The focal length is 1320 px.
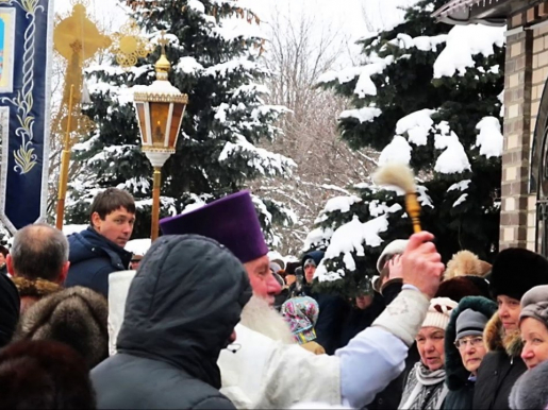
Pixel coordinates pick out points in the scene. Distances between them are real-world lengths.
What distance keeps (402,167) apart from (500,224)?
875 centimetres

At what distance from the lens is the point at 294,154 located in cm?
4124

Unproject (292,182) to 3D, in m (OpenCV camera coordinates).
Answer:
(0.53, -0.68, 38.89)

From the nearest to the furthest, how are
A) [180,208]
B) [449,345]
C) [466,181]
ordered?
[449,345], [466,181], [180,208]

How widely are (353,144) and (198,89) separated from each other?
26.9ft

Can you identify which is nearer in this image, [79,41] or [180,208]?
[79,41]

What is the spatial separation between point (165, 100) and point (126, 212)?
377 centimetres

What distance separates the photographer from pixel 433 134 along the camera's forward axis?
14.6 m

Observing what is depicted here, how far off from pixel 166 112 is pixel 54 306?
263 inches

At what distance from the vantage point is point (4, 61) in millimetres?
8366

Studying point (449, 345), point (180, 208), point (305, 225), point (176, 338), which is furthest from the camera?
point (305, 225)

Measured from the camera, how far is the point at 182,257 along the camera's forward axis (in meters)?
3.40

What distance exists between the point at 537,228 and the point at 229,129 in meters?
12.2

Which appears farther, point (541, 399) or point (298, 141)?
point (298, 141)

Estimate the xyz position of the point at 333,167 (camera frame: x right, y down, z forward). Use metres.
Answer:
(1.69, -1.07, 37.32)

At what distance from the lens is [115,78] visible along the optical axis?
2387cm

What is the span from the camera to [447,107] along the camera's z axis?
48.8ft

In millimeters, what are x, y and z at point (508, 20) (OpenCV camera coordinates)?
(2304, -1817, 12994)

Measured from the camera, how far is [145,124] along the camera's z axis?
446 inches

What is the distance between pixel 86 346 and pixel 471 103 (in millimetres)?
10863

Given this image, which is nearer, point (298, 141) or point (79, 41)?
point (79, 41)

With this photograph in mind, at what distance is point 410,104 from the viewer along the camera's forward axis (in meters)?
15.6

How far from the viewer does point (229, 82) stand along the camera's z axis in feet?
77.4
